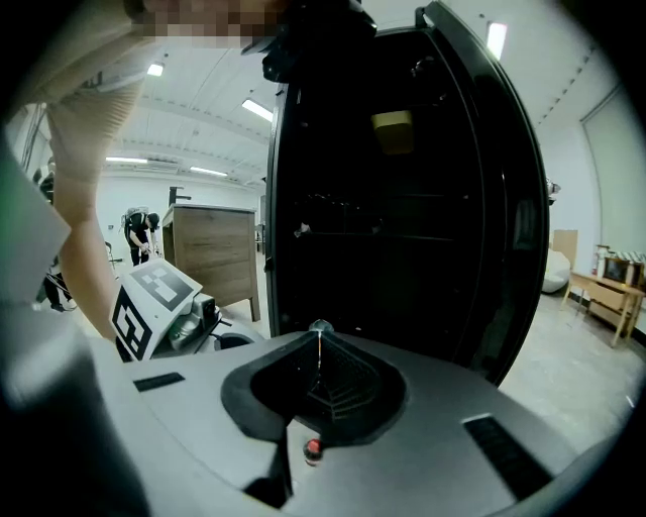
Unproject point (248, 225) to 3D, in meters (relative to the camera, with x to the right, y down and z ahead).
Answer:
(-0.461, -0.193, 0.907)

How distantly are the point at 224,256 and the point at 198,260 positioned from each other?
151mm

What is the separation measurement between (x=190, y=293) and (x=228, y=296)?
824 mm

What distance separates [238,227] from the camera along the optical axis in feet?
2.776

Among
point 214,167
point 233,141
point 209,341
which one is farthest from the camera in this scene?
point 214,167

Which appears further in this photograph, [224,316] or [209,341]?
[224,316]

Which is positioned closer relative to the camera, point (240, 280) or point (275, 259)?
point (275, 259)

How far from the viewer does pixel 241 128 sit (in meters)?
2.726

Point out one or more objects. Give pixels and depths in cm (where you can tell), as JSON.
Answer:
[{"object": "wooden cabinet", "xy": [212, 252], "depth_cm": 71.5}, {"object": "fridge", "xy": [404, 201], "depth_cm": 39.9}, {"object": "person", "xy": [136, 231]}]

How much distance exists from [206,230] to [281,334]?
699mm

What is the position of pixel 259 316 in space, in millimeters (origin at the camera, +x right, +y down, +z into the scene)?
(-453, 456, 1038)

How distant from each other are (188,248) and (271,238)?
64.6 centimetres

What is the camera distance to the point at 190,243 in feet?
2.007

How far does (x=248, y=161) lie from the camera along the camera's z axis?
4500mm

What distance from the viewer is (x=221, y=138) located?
2972 mm

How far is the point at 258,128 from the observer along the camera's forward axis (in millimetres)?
2835

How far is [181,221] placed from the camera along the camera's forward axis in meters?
0.561

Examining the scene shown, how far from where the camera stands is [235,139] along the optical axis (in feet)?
10.327
